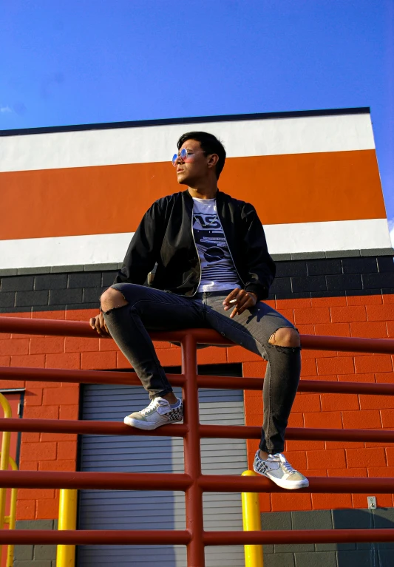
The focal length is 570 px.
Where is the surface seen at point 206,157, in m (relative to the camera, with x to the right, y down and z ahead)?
(0.06, -0.79, 3.58)

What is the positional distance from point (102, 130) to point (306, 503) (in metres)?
5.77

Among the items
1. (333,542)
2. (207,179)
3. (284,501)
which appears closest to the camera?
(333,542)

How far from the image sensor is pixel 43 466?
21.9 feet

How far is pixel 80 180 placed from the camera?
8.23 meters

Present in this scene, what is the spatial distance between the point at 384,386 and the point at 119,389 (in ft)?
15.1

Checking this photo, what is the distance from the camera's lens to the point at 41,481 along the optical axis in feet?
7.94

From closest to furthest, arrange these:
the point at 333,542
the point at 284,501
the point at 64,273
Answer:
the point at 333,542 → the point at 284,501 → the point at 64,273

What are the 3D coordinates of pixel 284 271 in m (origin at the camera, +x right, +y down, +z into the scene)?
(1.16, -0.16, 7.60)

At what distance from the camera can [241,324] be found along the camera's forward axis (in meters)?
2.89

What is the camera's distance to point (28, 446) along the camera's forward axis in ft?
22.1

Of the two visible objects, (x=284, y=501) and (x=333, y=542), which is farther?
(x=284, y=501)

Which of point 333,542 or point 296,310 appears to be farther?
point 296,310

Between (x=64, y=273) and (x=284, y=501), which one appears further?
(x=64, y=273)

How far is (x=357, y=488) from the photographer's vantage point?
107 inches

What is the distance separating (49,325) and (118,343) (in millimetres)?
342

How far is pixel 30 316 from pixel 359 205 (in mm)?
4654

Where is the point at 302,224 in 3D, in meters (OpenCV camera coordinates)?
(1.44, -0.81, 7.84)

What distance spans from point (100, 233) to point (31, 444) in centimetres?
290

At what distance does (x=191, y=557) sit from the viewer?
249cm

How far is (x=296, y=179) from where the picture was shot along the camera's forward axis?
8102 mm

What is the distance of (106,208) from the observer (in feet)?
26.4

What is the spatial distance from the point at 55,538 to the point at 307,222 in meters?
6.17
